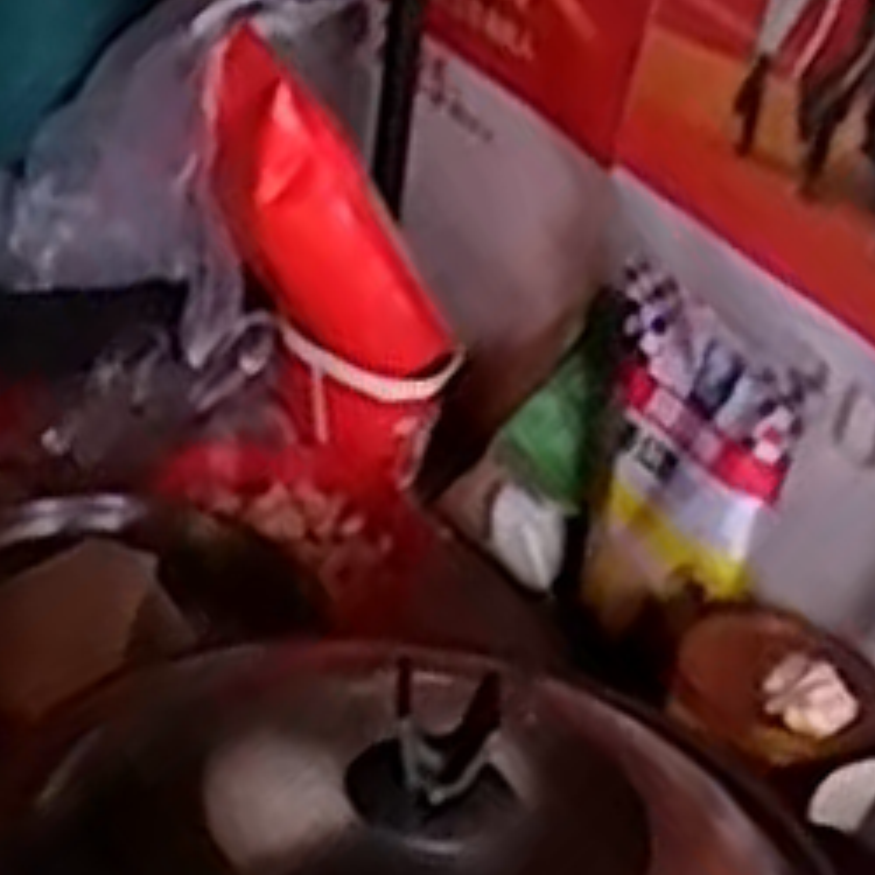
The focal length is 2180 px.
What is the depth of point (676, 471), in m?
1.133
